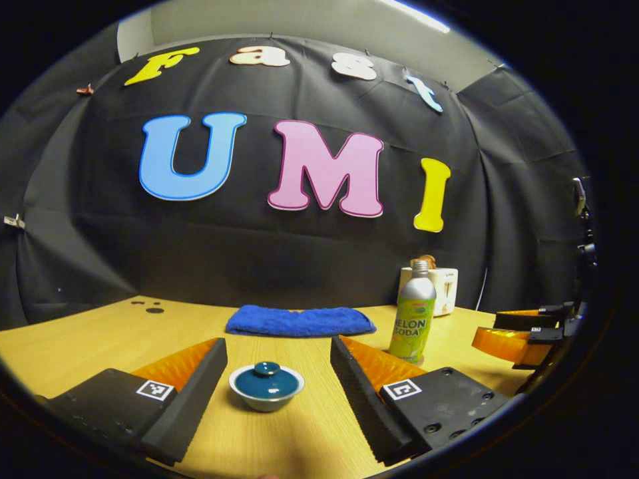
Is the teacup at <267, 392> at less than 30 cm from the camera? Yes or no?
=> yes
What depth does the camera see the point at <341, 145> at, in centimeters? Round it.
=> 61 cm
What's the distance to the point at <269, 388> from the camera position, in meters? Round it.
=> 0.15 m
